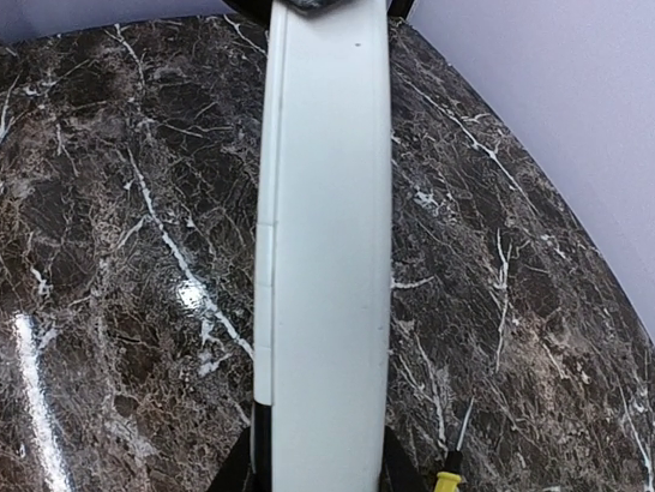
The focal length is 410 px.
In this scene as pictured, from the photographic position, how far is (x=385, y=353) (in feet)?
0.237

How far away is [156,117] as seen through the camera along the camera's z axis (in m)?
0.389

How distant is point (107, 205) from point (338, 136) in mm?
314

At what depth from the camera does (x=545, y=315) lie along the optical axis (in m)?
0.394

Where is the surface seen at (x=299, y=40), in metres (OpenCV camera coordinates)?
(-0.005, -0.041, 0.075)

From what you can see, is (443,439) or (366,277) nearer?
(366,277)

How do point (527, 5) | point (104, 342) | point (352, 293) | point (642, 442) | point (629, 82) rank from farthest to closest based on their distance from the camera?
1. point (527, 5)
2. point (629, 82)
3. point (642, 442)
4. point (104, 342)
5. point (352, 293)

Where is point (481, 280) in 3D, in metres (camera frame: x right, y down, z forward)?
(0.155, 0.035, 0.393)

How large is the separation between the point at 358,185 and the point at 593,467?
0.421 metres

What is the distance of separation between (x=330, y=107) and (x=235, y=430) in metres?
0.248

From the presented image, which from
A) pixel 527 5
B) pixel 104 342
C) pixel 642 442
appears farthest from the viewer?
pixel 527 5

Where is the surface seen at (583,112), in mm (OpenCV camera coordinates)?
(360, -184, 479)

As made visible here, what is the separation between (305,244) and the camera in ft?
0.236

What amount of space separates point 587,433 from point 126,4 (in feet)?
2.580

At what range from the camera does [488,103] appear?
2.048ft

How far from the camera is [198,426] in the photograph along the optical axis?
25.3 cm

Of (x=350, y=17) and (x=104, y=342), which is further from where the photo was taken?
(x=104, y=342)

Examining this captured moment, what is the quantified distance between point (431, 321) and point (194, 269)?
0.673ft

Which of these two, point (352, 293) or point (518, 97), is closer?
point (352, 293)

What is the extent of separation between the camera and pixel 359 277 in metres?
0.071

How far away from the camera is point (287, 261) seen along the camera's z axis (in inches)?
2.83

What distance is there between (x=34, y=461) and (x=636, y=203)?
68.7 centimetres

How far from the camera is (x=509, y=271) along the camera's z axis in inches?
16.17
